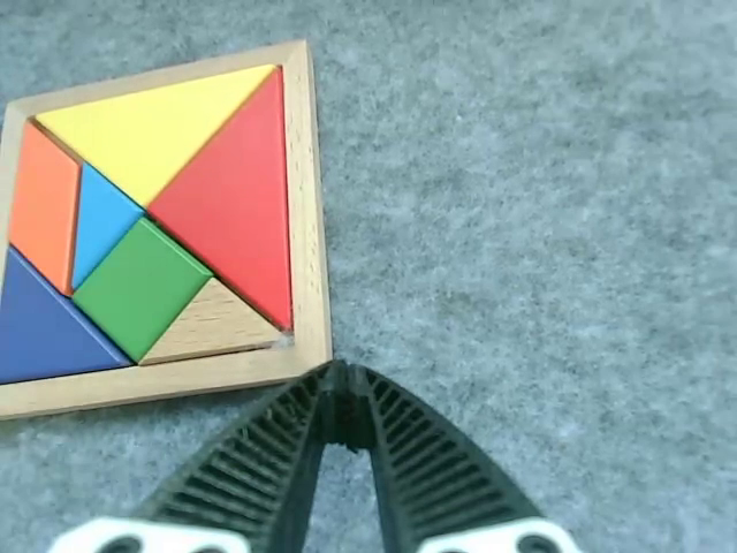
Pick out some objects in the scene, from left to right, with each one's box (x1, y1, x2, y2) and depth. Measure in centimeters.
1. dark blue triangle block: [0, 248, 132, 384], 16.1 cm
2. wooden puzzle tray: [0, 41, 332, 418], 16.5 cm
3. orange parallelogram block: [9, 123, 81, 296], 17.5 cm
4. yellow triangle block: [36, 65, 275, 207], 17.7 cm
5. green square block: [73, 218, 212, 362], 16.0 cm
6. light blue triangle block: [73, 164, 143, 290], 17.0 cm
7. yellow triangle block: [139, 278, 281, 365], 15.2 cm
8. red triangle block: [149, 69, 292, 329], 16.3 cm

